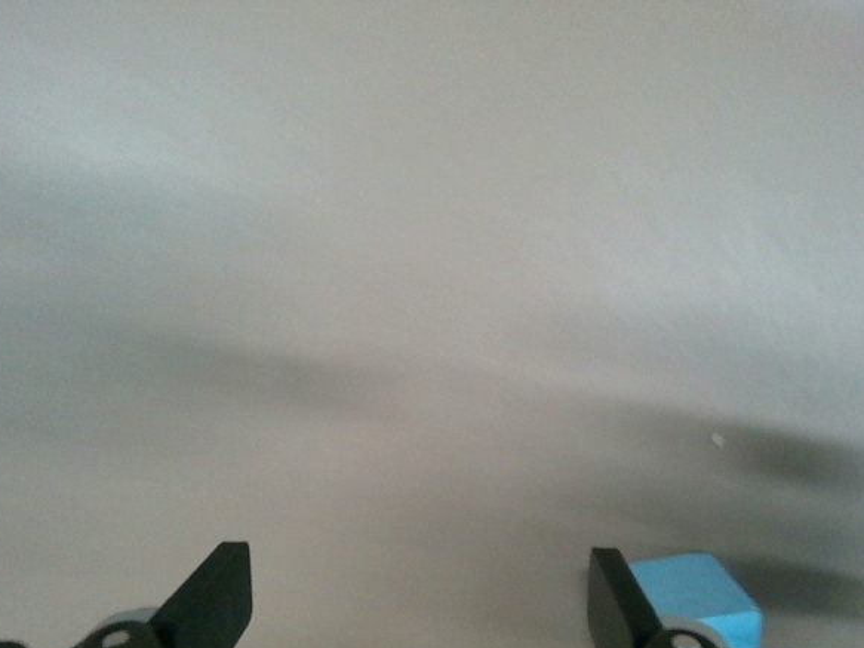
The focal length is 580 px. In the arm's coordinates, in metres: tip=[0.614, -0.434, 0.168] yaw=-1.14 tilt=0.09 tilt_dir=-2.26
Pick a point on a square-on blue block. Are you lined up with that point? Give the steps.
Square-on blue block: pixel (691, 586)
Going straight down, the gripper lands at: (427, 422)
Gap right in the image ≈ 0.145 m
Gap up in the image ≈ -0.090 m
Image right, in the arm's axes = (cos(yaw), sin(yaw)) = (cos(-1.14), sin(-1.14)) = (0.418, -0.909)
Image up, in the arm's axes = (-sin(yaw), cos(yaw)) = (0.909, 0.418)
Move = gap right · image right + gap up · image up = 0.145 · (0.418, -0.909) + (-0.090) · (0.909, 0.418) = (-0.021, -0.169) m
Goal = tip + move = (0.614, -0.434) + (-0.021, -0.169) = (0.593, -0.603) m
Length of the move = √((-0.021)² + (-0.169)²) = 0.170 m
Lined up (within 0.02 m)? 0.170 ≥ 0.02, so no
